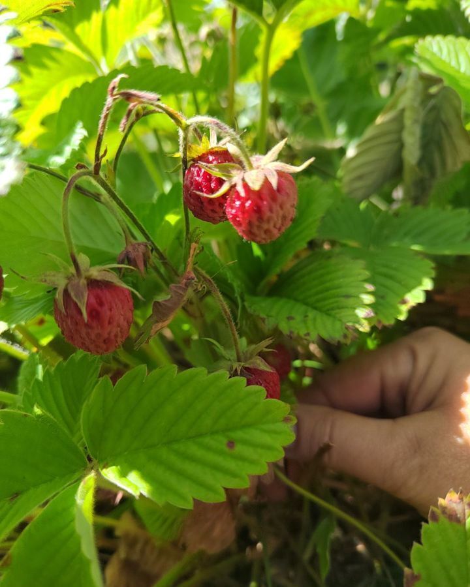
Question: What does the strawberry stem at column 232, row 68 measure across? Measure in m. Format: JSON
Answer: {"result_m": 0.002}

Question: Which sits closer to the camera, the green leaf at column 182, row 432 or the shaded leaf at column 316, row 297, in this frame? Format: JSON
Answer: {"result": "green leaf"}

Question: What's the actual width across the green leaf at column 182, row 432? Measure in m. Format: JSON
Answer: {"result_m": 0.027}

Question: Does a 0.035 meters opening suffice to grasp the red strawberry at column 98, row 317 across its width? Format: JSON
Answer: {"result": true}

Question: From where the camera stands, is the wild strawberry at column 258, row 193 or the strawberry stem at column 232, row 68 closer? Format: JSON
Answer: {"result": "wild strawberry"}

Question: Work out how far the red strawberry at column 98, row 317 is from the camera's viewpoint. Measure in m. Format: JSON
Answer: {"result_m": 0.160}

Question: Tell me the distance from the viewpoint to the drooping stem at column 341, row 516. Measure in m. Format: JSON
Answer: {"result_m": 0.217}

